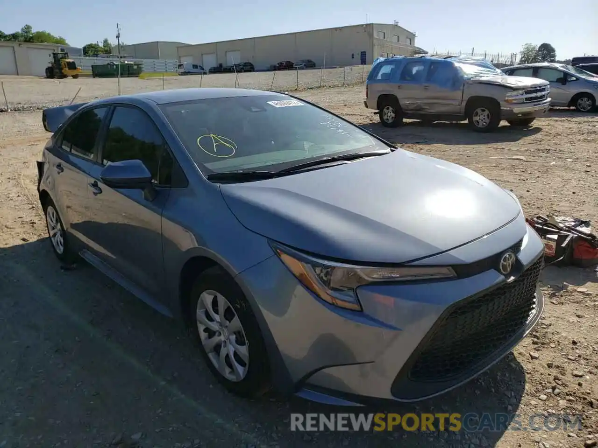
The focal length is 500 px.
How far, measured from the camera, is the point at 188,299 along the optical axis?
302cm

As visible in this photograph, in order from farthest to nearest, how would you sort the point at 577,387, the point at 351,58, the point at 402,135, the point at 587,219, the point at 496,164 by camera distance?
1. the point at 351,58
2. the point at 402,135
3. the point at 496,164
4. the point at 587,219
5. the point at 577,387

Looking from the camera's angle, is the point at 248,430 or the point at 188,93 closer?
the point at 248,430

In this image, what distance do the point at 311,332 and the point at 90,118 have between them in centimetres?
306

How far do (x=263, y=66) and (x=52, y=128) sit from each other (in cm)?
7491

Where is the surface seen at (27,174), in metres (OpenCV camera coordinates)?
(-4.79, -0.88, 8.83)

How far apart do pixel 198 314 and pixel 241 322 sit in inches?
17.7

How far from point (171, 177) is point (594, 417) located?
8.86 ft

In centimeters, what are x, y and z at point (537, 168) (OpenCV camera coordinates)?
(393, -91, 823)

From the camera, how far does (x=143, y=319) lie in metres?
3.80

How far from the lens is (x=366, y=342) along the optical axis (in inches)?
84.8

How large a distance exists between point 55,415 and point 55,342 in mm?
844

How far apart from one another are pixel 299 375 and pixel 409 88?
39.3 feet

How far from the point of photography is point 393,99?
13.5 metres

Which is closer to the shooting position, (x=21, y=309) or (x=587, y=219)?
(x=21, y=309)

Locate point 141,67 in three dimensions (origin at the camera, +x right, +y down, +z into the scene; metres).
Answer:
(-17.16, -17.06, 54.62)

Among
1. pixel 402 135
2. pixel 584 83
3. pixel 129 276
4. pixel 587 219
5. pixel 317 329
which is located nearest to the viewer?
pixel 317 329

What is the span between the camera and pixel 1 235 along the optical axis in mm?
5711

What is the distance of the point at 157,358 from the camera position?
10.8 feet

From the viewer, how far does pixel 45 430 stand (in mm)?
2662

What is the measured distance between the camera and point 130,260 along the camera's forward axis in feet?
11.5

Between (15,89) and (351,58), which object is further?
(351,58)

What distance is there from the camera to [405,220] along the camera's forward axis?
247 centimetres
